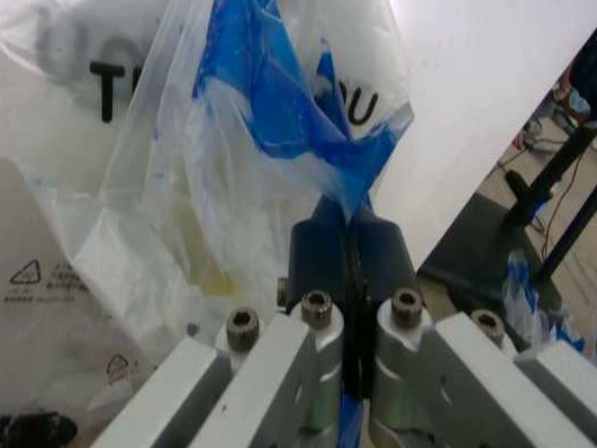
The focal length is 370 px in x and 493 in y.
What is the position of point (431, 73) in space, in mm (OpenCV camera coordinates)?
(153, -130, 413)

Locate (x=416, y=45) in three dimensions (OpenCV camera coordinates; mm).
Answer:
(125, -141, 379)

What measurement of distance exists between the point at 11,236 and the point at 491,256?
1.283 m

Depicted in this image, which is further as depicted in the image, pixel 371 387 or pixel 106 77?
pixel 106 77

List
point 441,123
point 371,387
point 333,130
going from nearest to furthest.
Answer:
point 371,387
point 333,130
point 441,123

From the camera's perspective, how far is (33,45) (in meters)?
0.200

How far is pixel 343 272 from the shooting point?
0.338ft

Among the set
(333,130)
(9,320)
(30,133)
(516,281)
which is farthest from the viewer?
(516,281)

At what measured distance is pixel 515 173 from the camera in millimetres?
1893

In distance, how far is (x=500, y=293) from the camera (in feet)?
3.486

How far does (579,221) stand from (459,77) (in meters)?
1.026

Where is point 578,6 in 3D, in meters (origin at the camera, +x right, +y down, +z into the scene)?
(0.365, -0.212, 0.458)

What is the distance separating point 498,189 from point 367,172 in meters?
1.900

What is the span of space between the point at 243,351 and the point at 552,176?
1517mm

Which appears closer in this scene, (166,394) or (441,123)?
(166,394)

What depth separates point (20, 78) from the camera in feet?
0.668

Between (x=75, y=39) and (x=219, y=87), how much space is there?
122 millimetres

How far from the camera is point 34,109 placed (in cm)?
21.2

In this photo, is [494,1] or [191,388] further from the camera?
[494,1]

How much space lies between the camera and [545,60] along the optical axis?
19.56 inches

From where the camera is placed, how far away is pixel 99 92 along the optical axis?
221 millimetres

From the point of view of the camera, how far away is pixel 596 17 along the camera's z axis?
0.489 m

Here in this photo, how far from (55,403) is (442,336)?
13.50 inches
